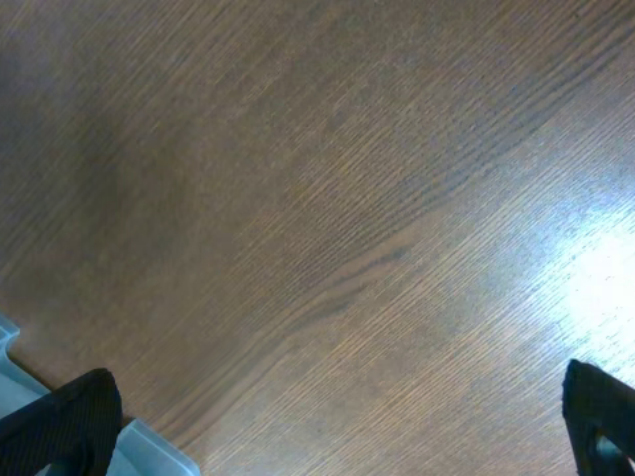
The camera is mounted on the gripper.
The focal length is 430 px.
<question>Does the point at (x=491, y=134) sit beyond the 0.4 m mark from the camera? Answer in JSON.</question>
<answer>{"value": false}</answer>
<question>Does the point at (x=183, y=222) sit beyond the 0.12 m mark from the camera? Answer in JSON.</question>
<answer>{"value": true}</answer>
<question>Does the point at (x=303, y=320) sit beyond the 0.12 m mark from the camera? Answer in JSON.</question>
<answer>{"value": true}</answer>
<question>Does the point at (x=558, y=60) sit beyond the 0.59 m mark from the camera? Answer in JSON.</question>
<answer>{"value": false}</answer>
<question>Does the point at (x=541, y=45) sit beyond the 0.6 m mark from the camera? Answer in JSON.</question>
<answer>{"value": false}</answer>
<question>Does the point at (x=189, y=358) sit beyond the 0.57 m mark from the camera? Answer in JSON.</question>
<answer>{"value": false}</answer>
